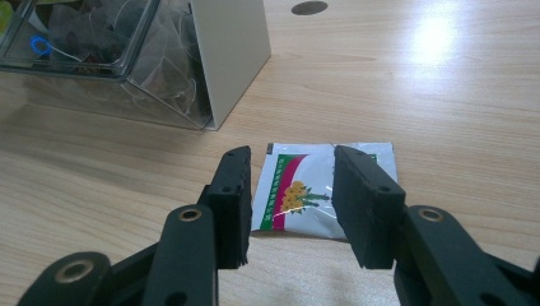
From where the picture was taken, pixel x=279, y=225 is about 6 in away.
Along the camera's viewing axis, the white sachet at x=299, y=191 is 6 in out.
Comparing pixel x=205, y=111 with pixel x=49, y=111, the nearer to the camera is pixel x=205, y=111.
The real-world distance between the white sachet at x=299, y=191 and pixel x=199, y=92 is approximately 4 in.
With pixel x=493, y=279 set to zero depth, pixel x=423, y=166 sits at 5 in.
